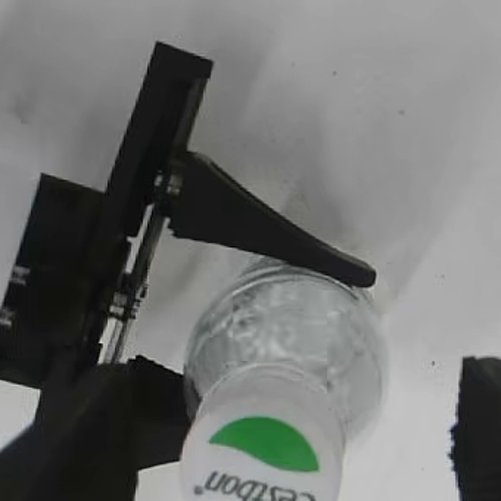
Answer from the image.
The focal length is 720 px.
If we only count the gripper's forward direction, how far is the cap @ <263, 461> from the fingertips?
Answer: 0.7 cm
